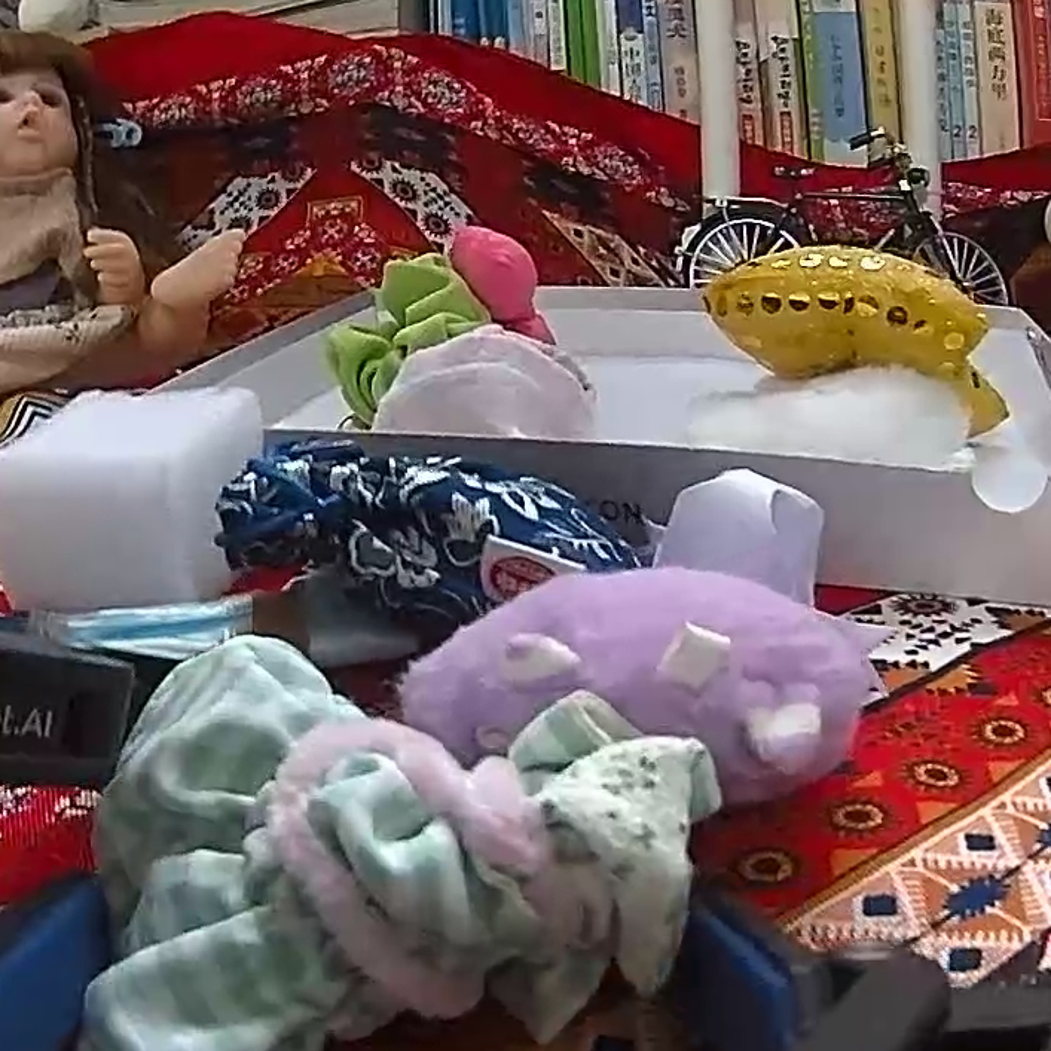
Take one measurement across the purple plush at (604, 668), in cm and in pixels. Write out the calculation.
Physical size ~ 6.9 cm
Opposite edges: (441, 642), (862, 710)
Apparent size = sqrt((862 - 441)**2 + (710 - 642)**2) = 426 px
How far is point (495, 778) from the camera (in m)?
0.13
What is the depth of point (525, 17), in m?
0.54
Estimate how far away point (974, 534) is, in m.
0.24
